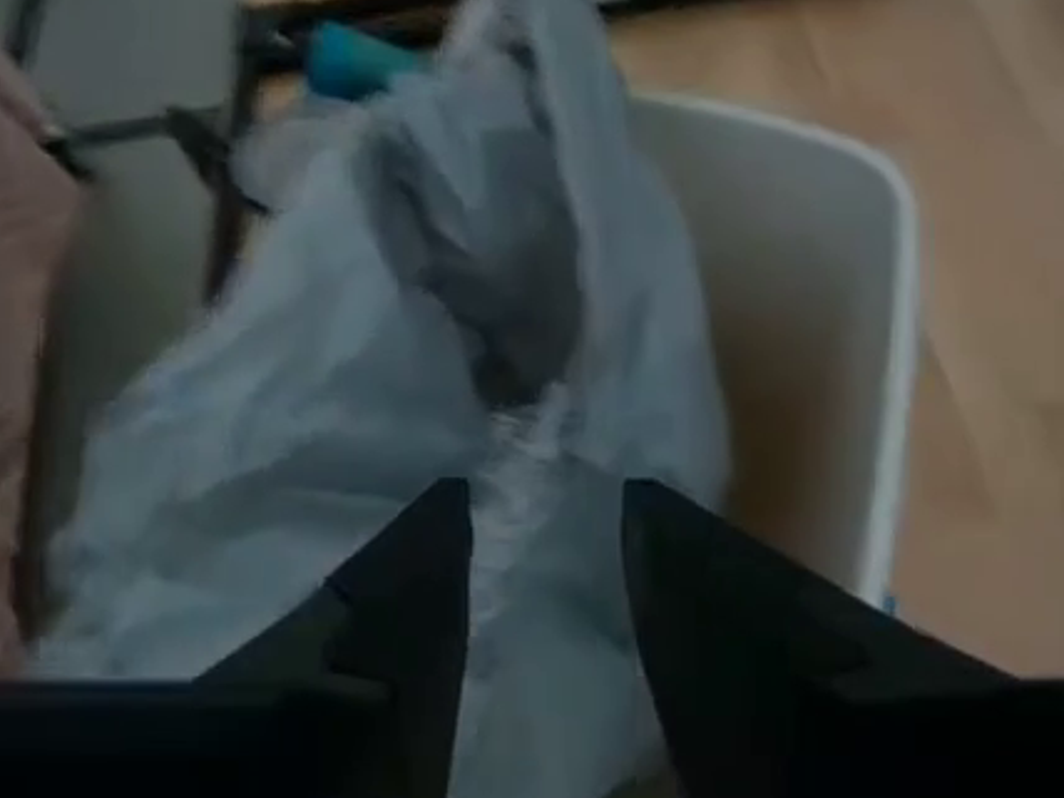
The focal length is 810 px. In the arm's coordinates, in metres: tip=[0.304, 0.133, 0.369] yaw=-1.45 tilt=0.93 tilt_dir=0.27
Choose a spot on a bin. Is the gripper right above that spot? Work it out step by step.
Bin: at (794, 197)
Where the gripper would land: (640, 785)
Offset right in the picture ≈ 0.072 m
Offset up in the picture ≈ 0.144 m
Picture right, in the arm's axes = (cos(yaw), sin(yaw)) = (cos(-1.45), sin(-1.45)) = (0.121, -0.993)
Picture up, in the arm's axes = (-sin(yaw), cos(yaw)) = (0.993, 0.121)
Move = offset right × picture right + offset up × picture up = 0.072 × (0.121, -0.993) + 0.144 × (0.993, 0.121) = (0.152, -0.054) m
Goal = tip + move = (0.304, 0.133) + (0.152, -0.054) = (0.456, 0.079) m
Length of the move = √(0.152² + (-0.054)²) = 0.161 m
Lined up (within 0.02 m)? 0.161 ≥ 0.02, so no
